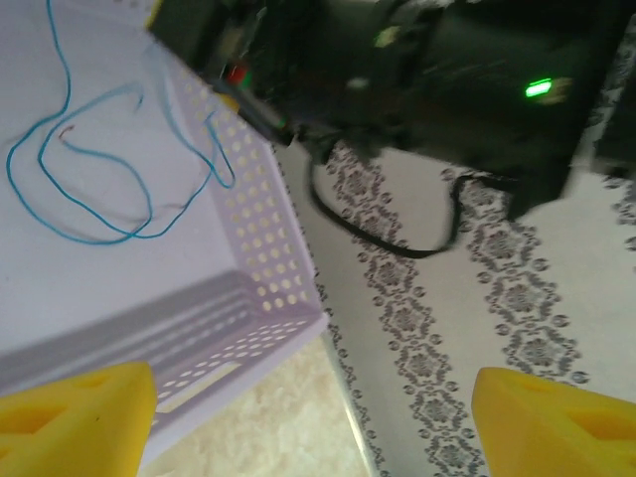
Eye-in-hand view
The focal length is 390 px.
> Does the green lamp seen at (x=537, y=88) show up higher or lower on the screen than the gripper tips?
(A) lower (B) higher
B
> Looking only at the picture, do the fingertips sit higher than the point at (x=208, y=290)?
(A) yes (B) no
B
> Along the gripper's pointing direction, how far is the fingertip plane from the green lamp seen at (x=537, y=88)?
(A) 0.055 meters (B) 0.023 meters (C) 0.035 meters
A
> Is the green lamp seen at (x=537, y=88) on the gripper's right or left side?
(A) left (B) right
B
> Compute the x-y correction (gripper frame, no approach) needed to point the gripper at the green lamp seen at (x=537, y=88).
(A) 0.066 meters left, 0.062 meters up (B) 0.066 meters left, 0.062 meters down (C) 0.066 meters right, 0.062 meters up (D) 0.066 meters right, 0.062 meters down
C
